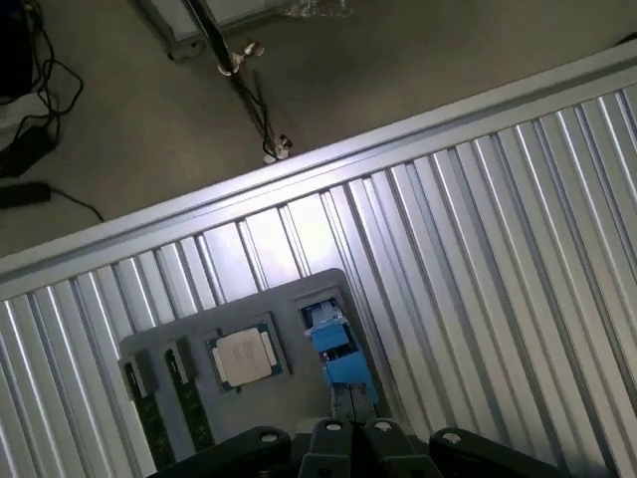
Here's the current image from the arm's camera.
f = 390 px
Q1. distance the blue-edged disk located at (x=336, y=352) and the ribbed table located at (x=499, y=249)
A1. 0.221m

Q2. distance the chip located at (x=244, y=358) and the grey holder located at (x=300, y=290)
A2. 0.072m

Q3. distance pixel (x=452, y=263) and pixel (x=506, y=397)
A3. 0.126m

Q4. distance pixel (x=448, y=279) and pixel (x=495, y=462)
A4. 0.264m

